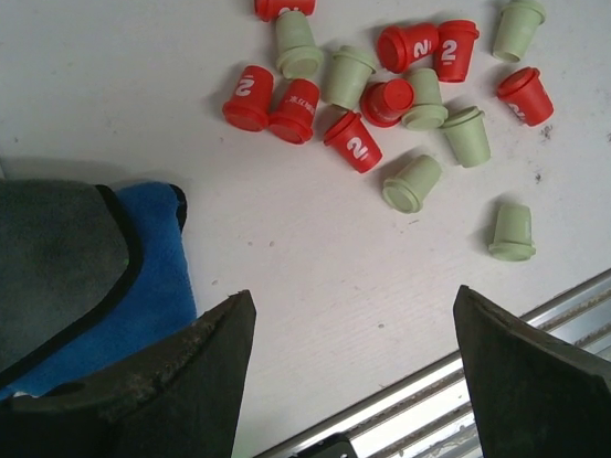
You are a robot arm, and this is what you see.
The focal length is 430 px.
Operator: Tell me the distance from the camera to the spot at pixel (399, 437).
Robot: 365 mm
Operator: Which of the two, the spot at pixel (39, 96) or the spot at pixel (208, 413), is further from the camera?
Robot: the spot at pixel (39, 96)
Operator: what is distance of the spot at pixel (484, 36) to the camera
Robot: 372 mm
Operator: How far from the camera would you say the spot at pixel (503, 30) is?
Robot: 354 mm
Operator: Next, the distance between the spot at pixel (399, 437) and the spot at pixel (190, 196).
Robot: 267 mm
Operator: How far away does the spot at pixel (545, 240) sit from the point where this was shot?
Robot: 380 mm
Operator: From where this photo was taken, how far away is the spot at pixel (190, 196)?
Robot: 346 mm
